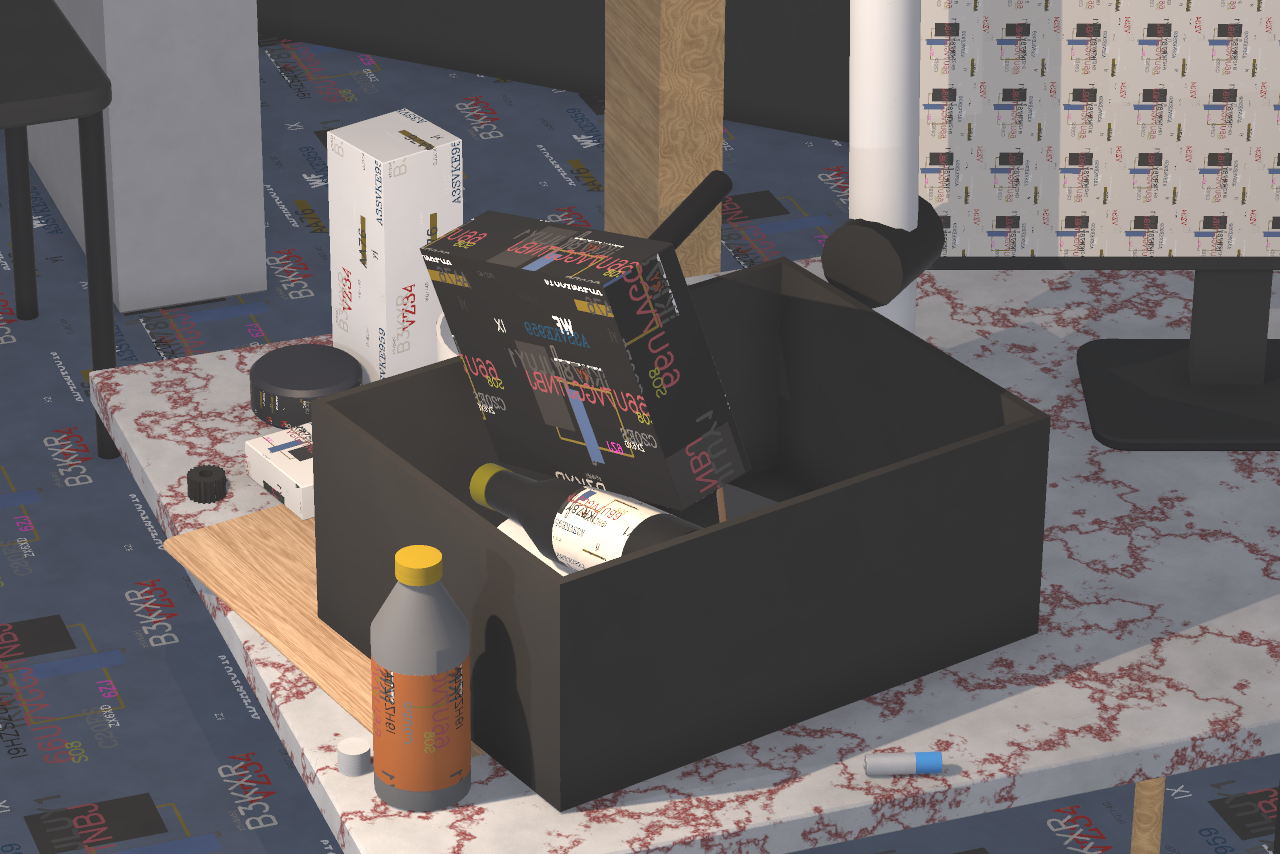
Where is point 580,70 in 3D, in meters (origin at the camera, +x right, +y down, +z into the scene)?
(-0.081, -0.485, 5.909)

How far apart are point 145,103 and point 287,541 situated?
2166mm

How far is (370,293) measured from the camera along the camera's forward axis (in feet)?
10.741

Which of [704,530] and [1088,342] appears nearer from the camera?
[704,530]

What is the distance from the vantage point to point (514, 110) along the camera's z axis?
5.873 meters

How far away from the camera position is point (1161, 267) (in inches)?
128.61

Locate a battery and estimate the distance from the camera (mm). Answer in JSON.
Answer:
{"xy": [902, 763], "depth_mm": 2844}

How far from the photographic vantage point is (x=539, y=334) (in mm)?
2854

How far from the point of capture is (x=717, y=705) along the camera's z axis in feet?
9.358

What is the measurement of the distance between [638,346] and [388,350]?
0.541 meters

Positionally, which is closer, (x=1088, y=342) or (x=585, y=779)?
(x=585, y=779)

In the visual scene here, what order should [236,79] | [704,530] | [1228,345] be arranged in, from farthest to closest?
[236,79]
[1228,345]
[704,530]

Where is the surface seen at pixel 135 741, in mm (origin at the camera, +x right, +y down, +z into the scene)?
(-517, 323, 4458)

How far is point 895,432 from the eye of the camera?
10.092ft

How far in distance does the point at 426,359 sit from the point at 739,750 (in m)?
0.555

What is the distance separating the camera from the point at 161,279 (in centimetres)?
531.6

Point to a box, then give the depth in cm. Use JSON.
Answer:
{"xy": [383, 235], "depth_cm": 323.5}

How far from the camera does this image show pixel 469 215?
5.578 metres

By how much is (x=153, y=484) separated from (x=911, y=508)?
2.037 feet
